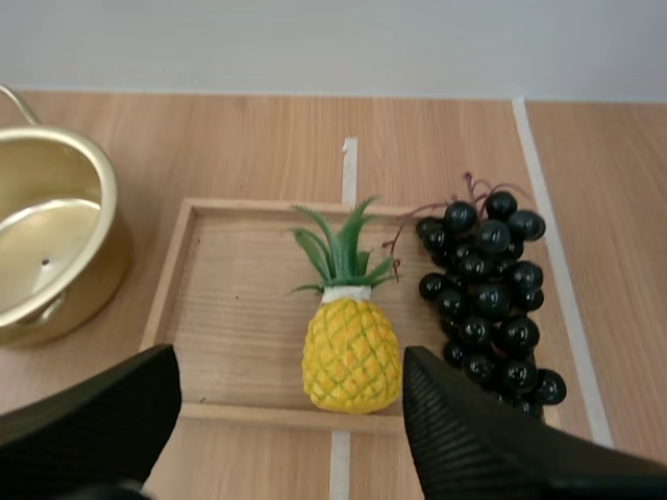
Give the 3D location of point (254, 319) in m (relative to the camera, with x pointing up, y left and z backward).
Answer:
(-0.046, 0.057, -0.285)

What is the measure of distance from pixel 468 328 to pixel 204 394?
172 mm

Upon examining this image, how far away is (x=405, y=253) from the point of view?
0.31m

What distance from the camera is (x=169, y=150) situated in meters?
0.37

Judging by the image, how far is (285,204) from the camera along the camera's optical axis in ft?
1.02

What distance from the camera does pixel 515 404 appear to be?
0.24m

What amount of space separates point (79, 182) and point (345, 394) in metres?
0.27

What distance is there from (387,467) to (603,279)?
21.4 cm

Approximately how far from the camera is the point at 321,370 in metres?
0.22

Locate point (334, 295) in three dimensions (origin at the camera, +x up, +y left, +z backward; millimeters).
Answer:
(-24, 1, -240)

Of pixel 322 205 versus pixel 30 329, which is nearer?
pixel 30 329

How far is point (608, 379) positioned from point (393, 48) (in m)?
0.31

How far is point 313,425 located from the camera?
23.9 centimetres

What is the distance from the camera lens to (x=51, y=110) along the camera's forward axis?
0.40m

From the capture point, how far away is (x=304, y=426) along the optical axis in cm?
24.5

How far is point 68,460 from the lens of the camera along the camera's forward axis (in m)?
0.07

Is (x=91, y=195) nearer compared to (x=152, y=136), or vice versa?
(x=91, y=195)

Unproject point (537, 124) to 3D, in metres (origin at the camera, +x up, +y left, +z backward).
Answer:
(0.124, -0.192, -0.383)

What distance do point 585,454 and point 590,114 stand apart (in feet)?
1.39

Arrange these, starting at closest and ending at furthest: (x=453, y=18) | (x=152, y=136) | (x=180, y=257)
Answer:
(x=180, y=257)
(x=453, y=18)
(x=152, y=136)

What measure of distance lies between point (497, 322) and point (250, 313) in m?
0.16

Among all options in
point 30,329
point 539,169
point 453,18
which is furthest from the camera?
point 539,169

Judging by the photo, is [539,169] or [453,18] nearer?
[453,18]
